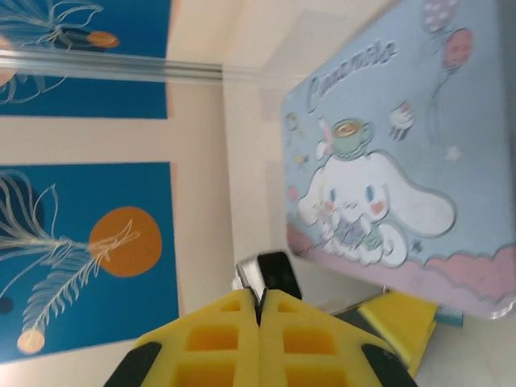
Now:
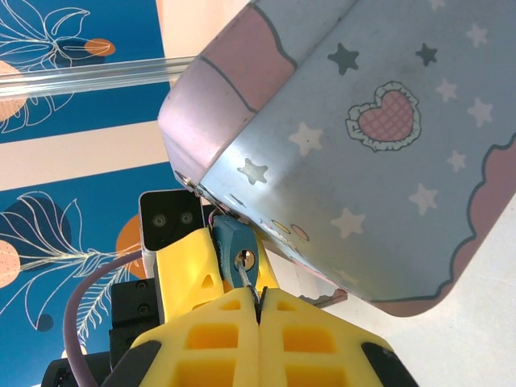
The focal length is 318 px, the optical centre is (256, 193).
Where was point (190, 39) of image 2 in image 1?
[195, 49]
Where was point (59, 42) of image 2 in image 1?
[62, 28]
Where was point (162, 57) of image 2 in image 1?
[164, 58]
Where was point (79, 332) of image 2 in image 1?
[39, 319]
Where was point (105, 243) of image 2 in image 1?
[79, 233]
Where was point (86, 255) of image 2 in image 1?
[57, 243]
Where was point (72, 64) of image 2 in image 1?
[70, 49]
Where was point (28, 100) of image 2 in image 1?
[16, 76]
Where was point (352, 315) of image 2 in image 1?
hidden
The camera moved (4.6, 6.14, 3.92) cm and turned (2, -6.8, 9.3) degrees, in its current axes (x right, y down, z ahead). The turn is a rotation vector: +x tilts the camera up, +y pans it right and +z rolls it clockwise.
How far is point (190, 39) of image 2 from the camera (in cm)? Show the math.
Match in image 1: (195, 49)
Lens distortion: small
Without the rotation = (195, 49) rotated by (-2, 6.8, -9.3) degrees = (213, 73)
Disparity in y = 73 − 39 = 34 px
Pixels from centre = 73 − 193 = -120 px
Depth = (focal length × move down − pixels from centre × move ahead) ÷ disparity = (318 × 6.14 − (-120) × 3.92) ÷ 34 = (1952.52 − (-470.4)) ÷ 34 = 2422.92 ÷ 34 = 71.3 cm
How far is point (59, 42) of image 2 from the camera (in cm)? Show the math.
Match in image 1: (62, 28)
Lens distortion: small
Without the rotation = (62, 28) rotated by (-2, 6.8, -9.3) degrees = (92, 80)
Disparity in y = 80 − 42 = 38 px
Pixels from centre = 80 − 193 = -113 px
Depth = (focal length × move down − pixels from centre × move ahead) ÷ disparity = (318 × 6.14 − (-113) × 3.92) ÷ 38 = (1952.52 − (-442.96)) ÷ 38 = 2395.48 ÷ 38 = 63.0 cm
